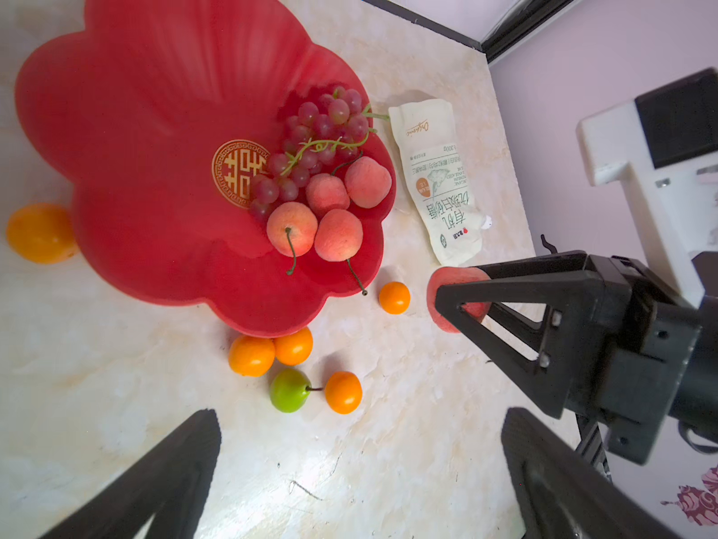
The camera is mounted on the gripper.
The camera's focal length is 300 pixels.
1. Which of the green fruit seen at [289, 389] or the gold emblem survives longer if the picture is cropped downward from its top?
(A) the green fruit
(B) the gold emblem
(A) the green fruit
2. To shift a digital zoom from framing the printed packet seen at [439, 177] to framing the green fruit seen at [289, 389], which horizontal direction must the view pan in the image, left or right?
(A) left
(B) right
(A) left
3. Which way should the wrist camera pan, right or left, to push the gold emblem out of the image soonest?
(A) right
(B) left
(A) right
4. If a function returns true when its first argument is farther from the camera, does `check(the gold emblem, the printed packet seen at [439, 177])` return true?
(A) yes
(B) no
(B) no
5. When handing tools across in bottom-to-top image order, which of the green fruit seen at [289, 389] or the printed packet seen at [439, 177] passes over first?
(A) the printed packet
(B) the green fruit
(B) the green fruit
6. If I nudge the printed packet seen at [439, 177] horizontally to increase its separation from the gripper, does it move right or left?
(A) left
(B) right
(B) right
